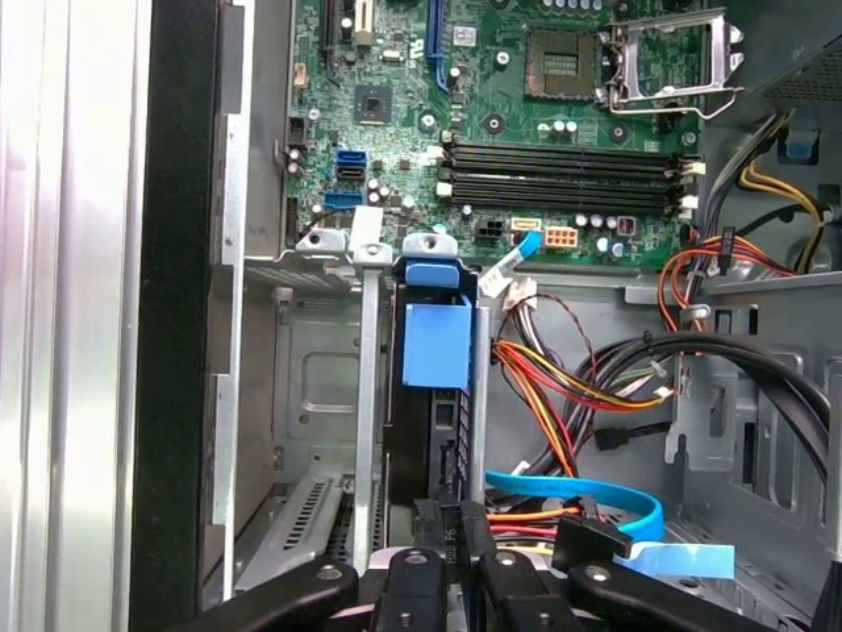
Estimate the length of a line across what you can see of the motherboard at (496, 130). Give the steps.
Real span ≈ 24.0 cm
Edge pixels: (289, 126), (698, 134)
Span in pixels = √((698 - 289)² + (134 - 126)²) = 409 px
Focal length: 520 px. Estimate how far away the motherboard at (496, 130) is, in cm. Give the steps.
Depth = focal length · real span / span in pixels = 520 · 24.0 / 409 = 30.5 cm
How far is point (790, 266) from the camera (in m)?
0.323
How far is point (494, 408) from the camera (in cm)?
31.4
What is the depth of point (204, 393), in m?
0.146
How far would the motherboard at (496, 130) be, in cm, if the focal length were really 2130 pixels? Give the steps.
Depth = focal length · real span / span in pixels = 2130 · 24.0 / 409 = 125.0 cm
